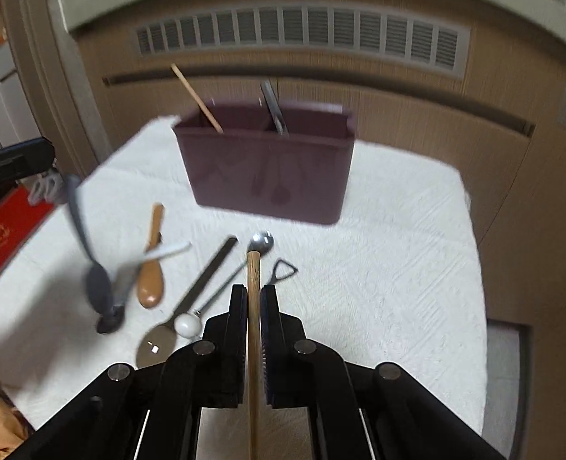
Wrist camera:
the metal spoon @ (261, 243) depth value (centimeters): 28.7
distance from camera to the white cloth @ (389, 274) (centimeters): 26.0
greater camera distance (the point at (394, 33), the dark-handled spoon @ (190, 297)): point at (394, 33)
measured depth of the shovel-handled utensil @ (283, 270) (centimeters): 26.9
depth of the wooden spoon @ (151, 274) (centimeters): 25.4
